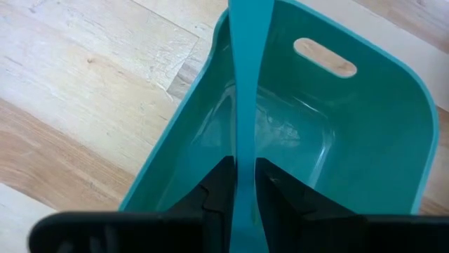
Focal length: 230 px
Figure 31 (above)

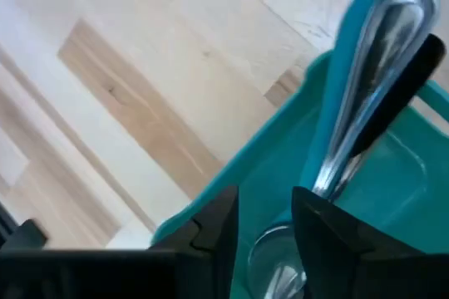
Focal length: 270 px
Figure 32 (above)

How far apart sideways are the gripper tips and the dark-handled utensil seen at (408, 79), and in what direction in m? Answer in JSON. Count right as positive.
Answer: {"right_m": 0.052}
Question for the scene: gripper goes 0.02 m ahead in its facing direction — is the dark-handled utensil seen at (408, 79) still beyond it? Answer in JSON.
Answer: {"estimate": false}
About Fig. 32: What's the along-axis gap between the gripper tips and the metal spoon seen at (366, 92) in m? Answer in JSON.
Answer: {"estimate_m": 0.013}
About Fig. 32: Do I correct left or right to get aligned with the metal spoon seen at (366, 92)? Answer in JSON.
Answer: {"estimate": "right"}
